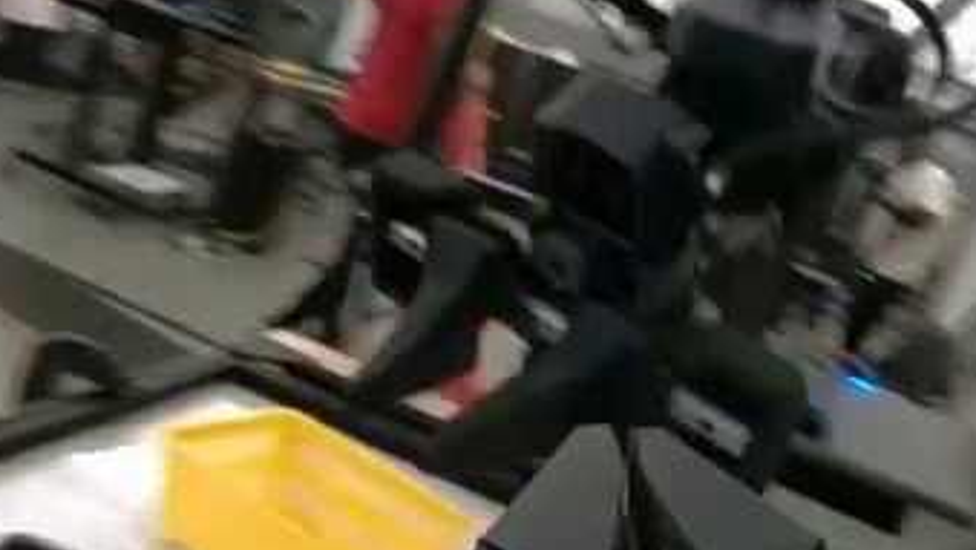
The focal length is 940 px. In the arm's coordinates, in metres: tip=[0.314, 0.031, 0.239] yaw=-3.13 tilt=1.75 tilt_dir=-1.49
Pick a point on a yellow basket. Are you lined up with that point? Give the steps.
Yellow basket: pixel (292, 539)
Spot straight below the gripper: below the image
Error right in the image ≈ -0.070 m
Error up in the image ≈ 0.327 m
Image right, in the arm's axes = (cos(yaw), sin(yaw)) = (cos(-3.13), sin(-3.13)) = (-1.000, -0.012)
Image up, in the arm's axes = (-sin(yaw), cos(yaw)) = (0.012, -1.000)
Move = error right * image right + error up * image up = -0.070 * (-1.000, -0.012) + 0.327 * (0.012, -1.000) = (0.074, -0.326) m
Target = tip + move = (0.314, 0.031) + (0.074, -0.326) = (0.388, -0.295) m
Length of the move = sqrt(0.074^2 + (-0.326)^2) = 0.334 m
Lined up (within 0.02 m)? 0.334 >= 0.02, so no
